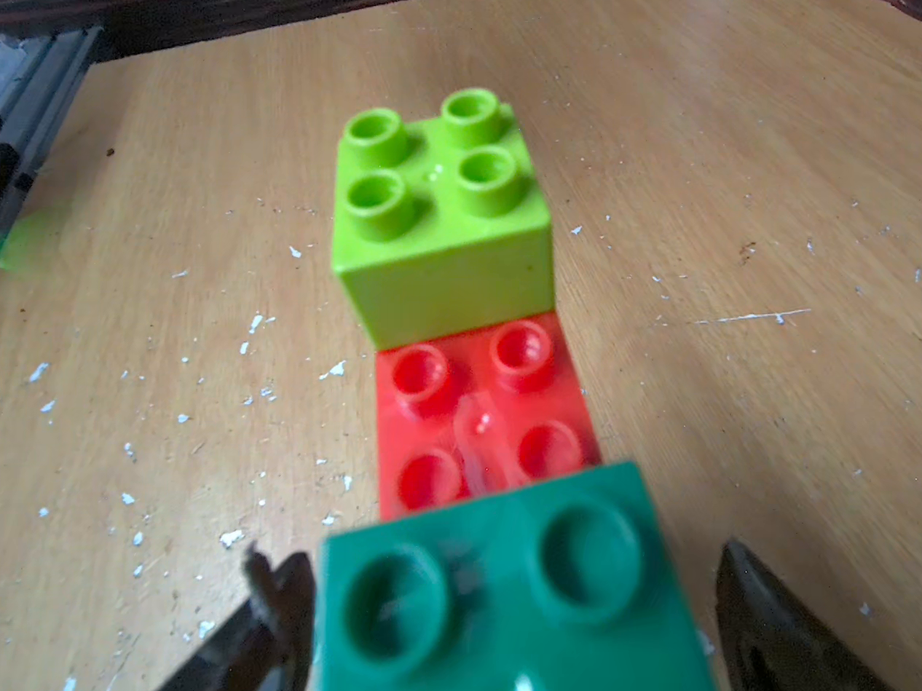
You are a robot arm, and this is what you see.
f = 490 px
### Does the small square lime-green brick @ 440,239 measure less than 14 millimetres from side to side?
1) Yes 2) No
2

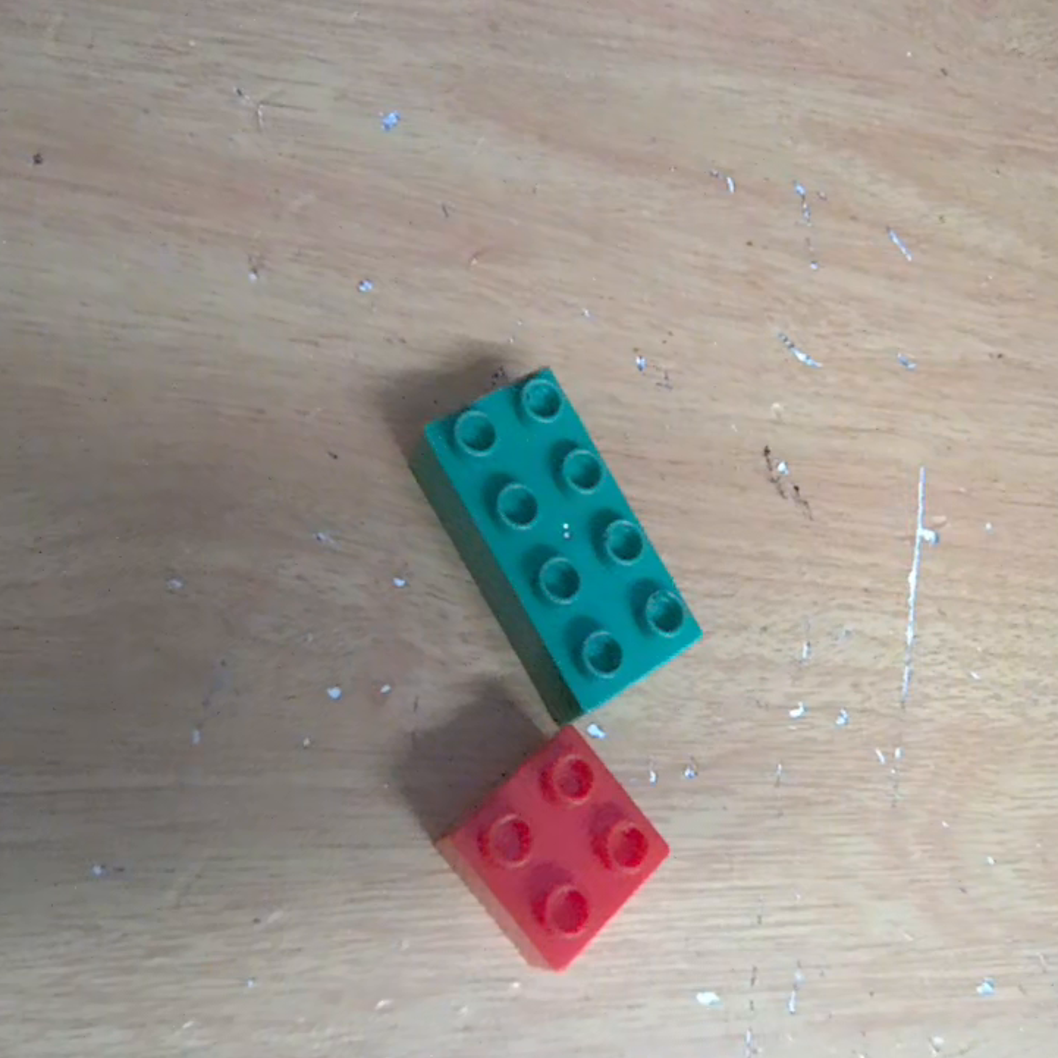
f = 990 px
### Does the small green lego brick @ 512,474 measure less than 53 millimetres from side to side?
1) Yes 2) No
1

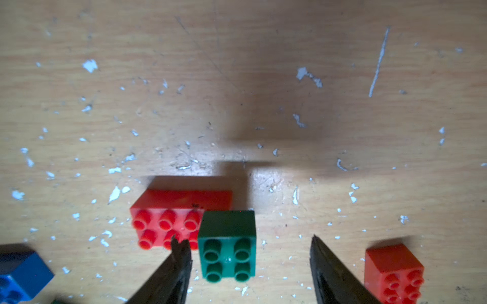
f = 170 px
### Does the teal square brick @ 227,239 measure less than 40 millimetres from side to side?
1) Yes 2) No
1

